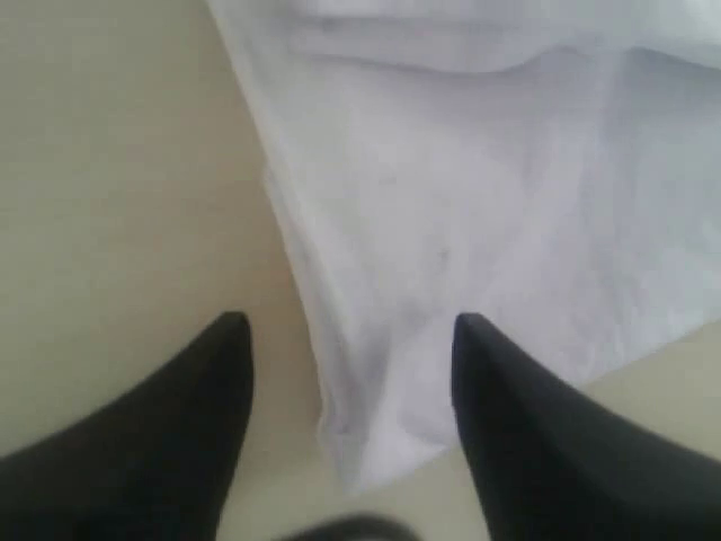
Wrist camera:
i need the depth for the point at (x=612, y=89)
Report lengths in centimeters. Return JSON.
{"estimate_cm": 18.3}
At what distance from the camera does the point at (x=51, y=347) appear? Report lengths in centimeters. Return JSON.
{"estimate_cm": 13.7}
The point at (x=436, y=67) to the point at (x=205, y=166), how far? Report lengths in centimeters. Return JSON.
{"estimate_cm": 7.3}
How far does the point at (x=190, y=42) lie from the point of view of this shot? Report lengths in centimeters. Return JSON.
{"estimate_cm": 14.2}
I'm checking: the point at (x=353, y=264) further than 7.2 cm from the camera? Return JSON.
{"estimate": true}
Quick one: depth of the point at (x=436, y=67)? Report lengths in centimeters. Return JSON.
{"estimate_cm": 16.4}
